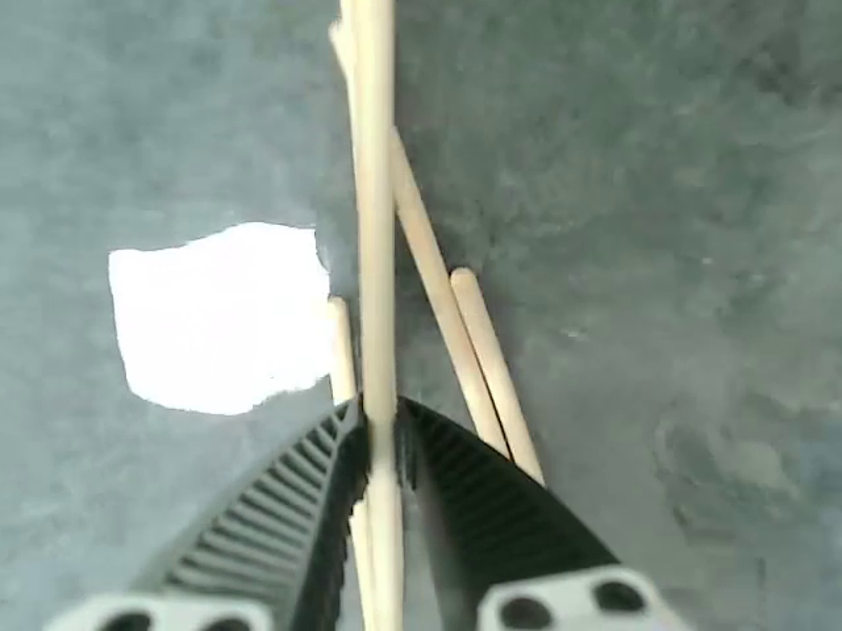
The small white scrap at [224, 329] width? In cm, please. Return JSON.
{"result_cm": 5.1}
